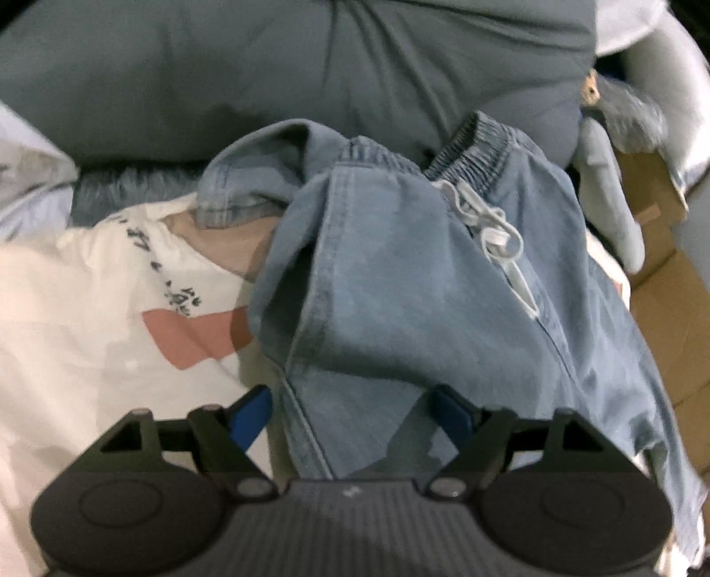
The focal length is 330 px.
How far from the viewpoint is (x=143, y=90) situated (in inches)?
6.36

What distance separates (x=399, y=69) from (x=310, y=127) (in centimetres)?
13.9

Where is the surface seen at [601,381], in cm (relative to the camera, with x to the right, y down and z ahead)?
(29.8, 8.1, 29.4)

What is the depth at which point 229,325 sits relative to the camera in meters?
0.183

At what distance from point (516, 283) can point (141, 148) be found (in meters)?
0.337

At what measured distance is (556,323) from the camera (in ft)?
0.859

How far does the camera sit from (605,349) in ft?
1.078

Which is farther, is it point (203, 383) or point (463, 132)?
point (463, 132)

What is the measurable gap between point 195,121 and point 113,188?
89mm

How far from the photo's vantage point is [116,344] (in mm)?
136

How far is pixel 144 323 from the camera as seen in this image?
15.0 centimetres

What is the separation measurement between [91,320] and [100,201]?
0.426 ft

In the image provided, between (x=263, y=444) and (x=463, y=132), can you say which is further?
(x=463, y=132)

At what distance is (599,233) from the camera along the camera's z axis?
42.7 cm

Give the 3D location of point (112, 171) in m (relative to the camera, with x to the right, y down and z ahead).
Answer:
(-0.210, -0.124, 0.207)

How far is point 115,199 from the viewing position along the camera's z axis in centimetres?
19.9

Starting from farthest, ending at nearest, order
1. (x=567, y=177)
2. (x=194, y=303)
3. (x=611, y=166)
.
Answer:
(x=611, y=166) → (x=567, y=177) → (x=194, y=303)

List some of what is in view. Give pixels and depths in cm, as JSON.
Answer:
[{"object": "white drawstring", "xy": [492, 231], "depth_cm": 23.1}, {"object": "grey-green pillow", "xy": [289, 67], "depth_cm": 20.7}, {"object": "printed cream bedsheet", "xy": [88, 319], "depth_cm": 13.0}]
